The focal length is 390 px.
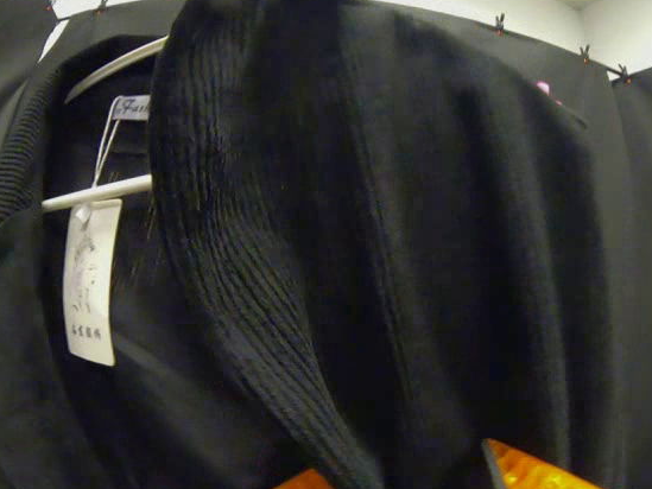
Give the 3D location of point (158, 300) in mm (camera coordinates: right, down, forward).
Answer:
(-92, 32, 189)

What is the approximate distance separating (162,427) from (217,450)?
36 mm

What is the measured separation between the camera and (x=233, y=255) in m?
0.11

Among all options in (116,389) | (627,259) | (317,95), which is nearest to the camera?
(317,95)

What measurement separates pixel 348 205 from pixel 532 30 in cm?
226.2

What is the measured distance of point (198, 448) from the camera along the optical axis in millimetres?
163

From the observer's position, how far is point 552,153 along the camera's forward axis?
0.390 ft

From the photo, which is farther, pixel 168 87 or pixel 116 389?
pixel 116 389

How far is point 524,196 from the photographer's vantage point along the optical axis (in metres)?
0.11

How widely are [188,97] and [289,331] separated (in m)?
0.09

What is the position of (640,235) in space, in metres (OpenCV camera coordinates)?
(1.073, -0.055, 0.984)

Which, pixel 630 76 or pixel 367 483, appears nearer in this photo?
pixel 367 483

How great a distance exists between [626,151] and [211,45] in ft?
4.94

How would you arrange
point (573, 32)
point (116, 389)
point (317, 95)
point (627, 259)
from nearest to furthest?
point (317, 95) < point (116, 389) < point (627, 259) < point (573, 32)

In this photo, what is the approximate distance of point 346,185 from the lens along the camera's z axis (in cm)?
12.3

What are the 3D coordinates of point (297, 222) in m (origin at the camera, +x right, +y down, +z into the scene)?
(-0.010, -0.008, 0.126)

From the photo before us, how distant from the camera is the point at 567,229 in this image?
0.385 ft

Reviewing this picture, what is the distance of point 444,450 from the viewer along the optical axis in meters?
0.12

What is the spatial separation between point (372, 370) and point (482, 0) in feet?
7.49

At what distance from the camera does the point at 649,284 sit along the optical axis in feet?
3.06

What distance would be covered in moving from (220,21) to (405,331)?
0.14 metres

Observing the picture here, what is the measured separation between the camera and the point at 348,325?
0.13 metres
